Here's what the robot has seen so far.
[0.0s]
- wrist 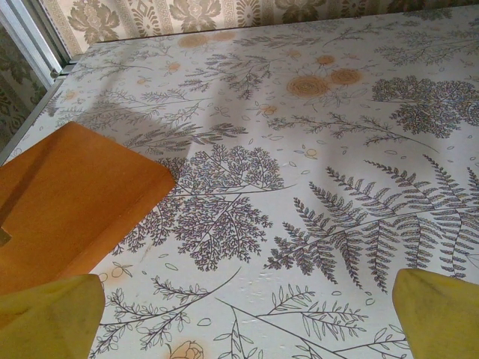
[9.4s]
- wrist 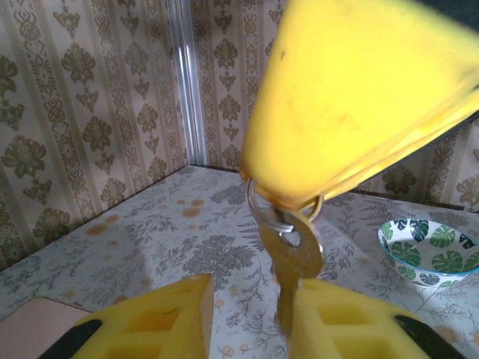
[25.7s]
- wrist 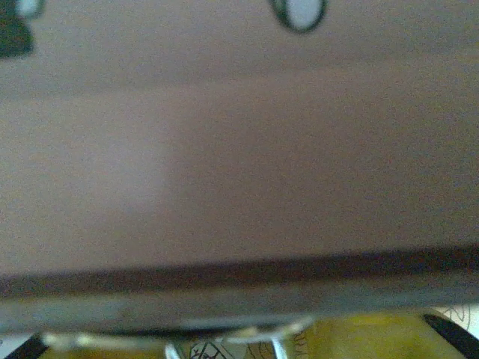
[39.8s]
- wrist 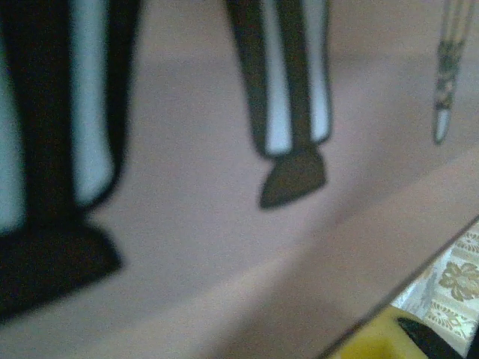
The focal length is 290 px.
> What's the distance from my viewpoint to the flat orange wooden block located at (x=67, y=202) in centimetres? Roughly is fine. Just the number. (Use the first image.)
19
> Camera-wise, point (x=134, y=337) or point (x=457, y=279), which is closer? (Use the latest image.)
point (x=134, y=337)
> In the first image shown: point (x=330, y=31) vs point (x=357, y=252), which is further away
point (x=330, y=31)
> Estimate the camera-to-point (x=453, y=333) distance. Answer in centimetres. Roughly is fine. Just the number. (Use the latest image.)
50
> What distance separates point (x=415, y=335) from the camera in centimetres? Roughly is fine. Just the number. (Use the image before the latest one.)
6
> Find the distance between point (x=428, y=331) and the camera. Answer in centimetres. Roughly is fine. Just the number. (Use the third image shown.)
6
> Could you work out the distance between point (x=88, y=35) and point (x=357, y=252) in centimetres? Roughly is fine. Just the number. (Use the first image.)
45
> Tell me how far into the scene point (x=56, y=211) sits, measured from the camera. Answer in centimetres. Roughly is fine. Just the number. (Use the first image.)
19
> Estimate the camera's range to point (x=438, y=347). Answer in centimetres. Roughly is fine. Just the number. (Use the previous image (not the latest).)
5
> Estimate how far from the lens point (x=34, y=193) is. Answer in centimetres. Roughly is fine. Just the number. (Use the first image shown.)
20
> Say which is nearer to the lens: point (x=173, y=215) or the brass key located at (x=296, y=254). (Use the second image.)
brass key located at (x=296, y=254)
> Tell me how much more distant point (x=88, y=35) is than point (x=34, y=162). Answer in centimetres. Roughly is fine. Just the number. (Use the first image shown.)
19
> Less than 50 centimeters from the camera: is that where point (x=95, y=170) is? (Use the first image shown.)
Yes.
